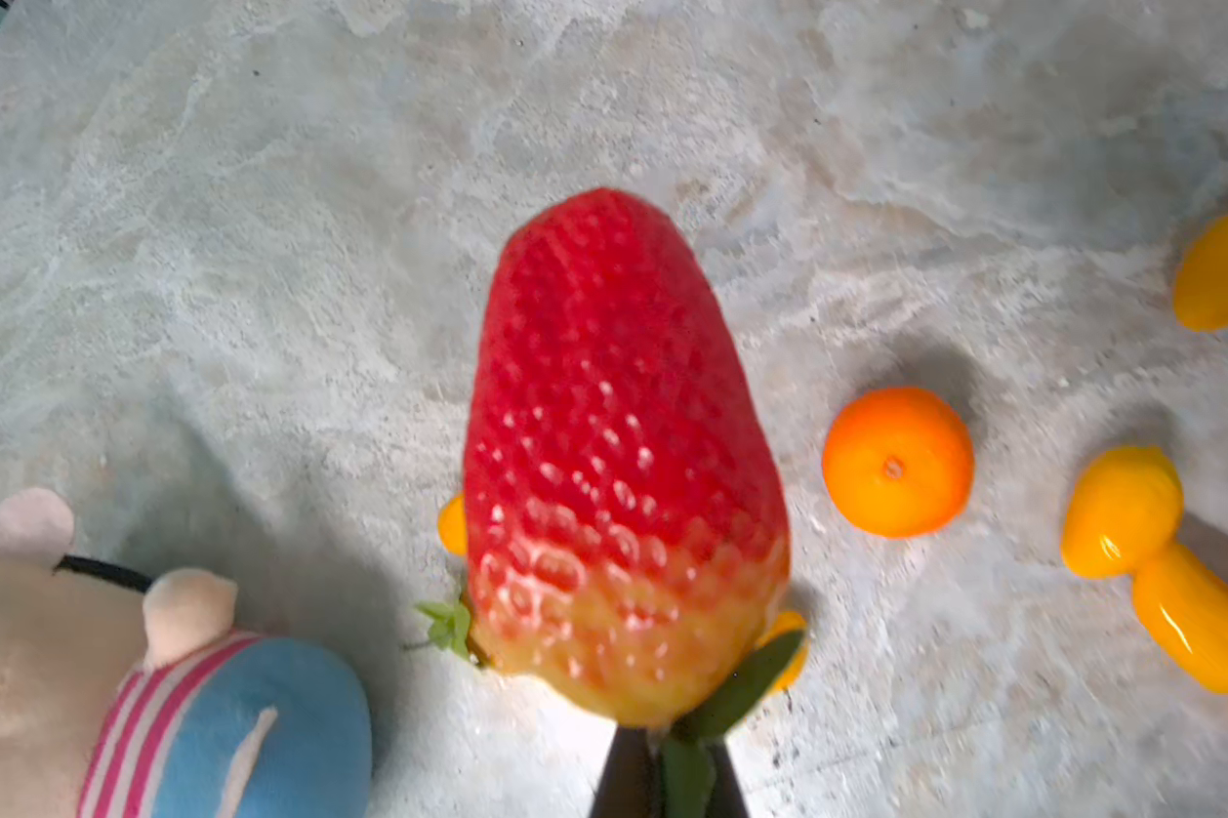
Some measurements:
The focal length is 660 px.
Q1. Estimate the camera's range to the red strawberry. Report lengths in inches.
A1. 2.8 inches

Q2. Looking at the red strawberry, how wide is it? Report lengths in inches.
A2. 1.5 inches

